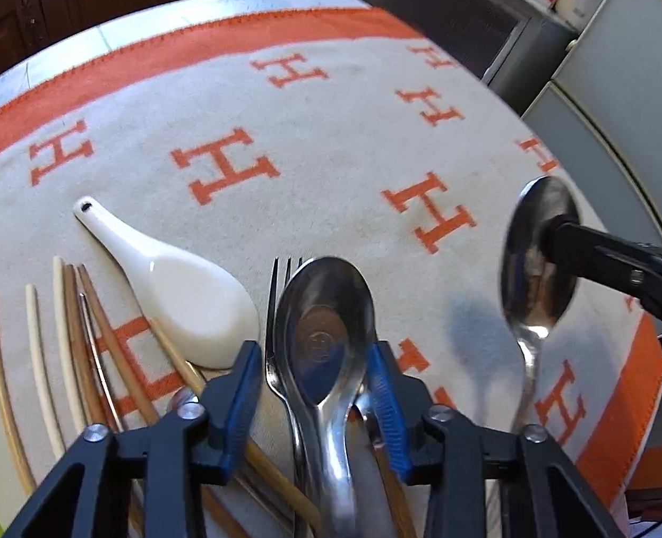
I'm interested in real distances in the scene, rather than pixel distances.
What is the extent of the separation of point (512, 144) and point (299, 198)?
212mm

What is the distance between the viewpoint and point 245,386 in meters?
0.088

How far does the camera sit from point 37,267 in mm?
115

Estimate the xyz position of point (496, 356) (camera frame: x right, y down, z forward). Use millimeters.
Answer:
(89, 46, 155)

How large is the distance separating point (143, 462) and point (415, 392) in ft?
0.245

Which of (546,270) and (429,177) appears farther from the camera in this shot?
(429,177)

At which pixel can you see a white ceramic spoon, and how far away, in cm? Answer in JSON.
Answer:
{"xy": [186, 289], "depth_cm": 11.7}

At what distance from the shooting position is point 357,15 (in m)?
0.295

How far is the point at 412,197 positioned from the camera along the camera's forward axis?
0.184 metres

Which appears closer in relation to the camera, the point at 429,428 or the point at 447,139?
the point at 429,428

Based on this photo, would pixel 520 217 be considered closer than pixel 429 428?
No

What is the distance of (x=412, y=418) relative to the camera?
74 mm

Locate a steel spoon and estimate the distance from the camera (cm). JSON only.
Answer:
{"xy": [321, 322], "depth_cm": 12.3}

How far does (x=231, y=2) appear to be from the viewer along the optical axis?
26.9 centimetres

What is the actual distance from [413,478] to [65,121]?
26.9 cm

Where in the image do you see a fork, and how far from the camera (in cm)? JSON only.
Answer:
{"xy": [271, 349], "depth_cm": 12.3}

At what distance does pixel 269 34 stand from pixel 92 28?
0.219m

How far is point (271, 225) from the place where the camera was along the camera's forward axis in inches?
6.12

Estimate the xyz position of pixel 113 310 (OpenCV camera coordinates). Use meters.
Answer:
(-0.096, 0.019, 0.120)

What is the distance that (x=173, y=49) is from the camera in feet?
0.666
